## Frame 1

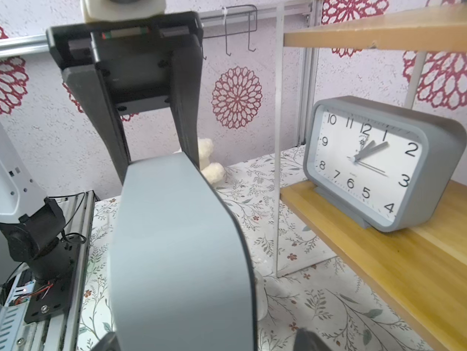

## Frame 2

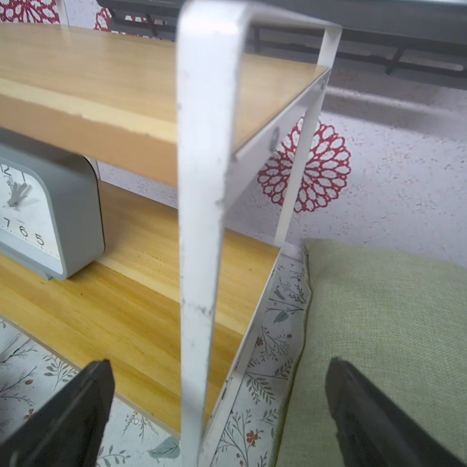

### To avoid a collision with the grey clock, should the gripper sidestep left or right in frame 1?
left

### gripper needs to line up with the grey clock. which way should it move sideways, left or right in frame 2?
left

